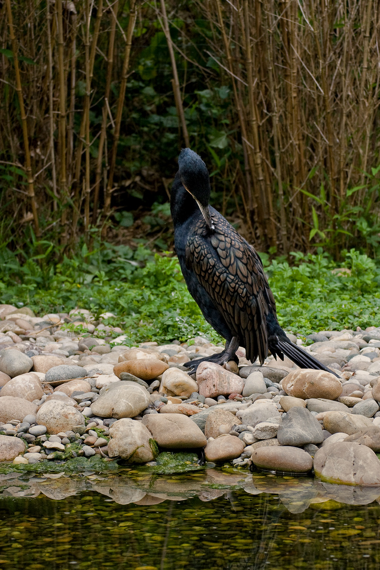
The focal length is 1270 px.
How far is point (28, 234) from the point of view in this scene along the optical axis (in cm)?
1162

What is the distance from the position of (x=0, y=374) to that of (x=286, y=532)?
287 centimetres

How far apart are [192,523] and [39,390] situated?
7.41 ft

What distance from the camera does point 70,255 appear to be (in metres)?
12.0

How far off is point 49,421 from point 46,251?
536 centimetres

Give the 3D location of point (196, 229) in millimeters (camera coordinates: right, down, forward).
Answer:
(32, -292, 6707)

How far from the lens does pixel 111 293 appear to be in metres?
10.3

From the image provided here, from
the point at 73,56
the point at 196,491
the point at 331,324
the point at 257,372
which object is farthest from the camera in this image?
the point at 73,56

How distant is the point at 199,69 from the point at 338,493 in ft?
37.8

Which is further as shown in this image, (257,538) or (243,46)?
(243,46)

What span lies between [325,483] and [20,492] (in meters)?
1.18

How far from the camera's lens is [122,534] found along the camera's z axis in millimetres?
4004

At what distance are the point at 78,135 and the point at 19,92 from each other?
4.94ft

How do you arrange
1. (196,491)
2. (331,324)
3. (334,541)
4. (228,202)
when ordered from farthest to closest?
(228,202)
(331,324)
(196,491)
(334,541)

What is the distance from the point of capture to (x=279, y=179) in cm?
1223

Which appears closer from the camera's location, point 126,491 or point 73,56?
point 126,491

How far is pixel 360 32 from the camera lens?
12.2 m

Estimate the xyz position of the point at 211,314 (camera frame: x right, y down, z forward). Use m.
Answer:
(0.12, 0.16, 6.98)

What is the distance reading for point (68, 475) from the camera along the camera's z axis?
514 cm

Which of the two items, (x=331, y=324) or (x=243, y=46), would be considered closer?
(x=331, y=324)

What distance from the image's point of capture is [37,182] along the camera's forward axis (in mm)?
11906

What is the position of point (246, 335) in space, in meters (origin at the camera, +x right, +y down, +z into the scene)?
(0.30, 0.27, 6.70)

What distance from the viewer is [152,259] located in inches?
517
